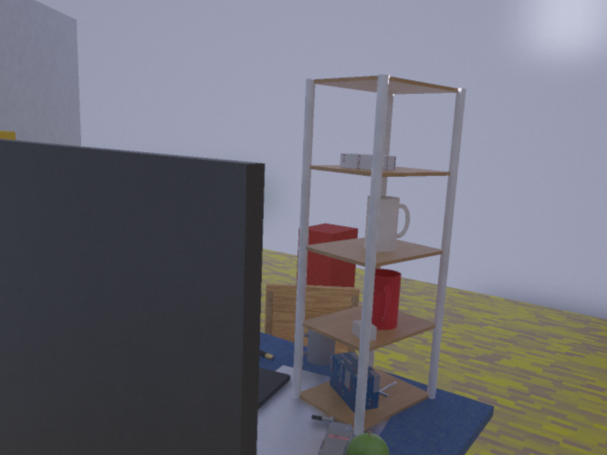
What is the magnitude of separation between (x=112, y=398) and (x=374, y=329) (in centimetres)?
61.3

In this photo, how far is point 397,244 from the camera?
1149 millimetres

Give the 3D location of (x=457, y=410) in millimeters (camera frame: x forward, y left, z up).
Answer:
(1118, -333, -396)

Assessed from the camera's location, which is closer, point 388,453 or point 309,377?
point 388,453

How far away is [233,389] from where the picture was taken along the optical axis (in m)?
0.411

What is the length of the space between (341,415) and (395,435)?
0.380 ft

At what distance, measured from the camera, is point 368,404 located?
108.8cm

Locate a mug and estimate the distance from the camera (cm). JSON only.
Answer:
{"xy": [388, 222], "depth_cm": 106.1}

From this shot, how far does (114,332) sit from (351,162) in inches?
25.09

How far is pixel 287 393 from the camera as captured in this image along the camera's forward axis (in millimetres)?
1166

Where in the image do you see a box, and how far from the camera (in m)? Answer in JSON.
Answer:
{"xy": [348, 380], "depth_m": 1.099}

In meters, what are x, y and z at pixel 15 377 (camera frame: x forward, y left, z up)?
(0.623, 0.333, -0.174)

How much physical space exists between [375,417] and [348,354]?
0.166 meters

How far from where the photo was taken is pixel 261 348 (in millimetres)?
1412

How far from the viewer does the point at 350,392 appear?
1.092m

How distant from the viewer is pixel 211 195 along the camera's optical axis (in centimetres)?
40.0

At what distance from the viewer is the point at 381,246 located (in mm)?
1069

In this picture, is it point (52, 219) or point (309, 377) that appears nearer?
point (52, 219)
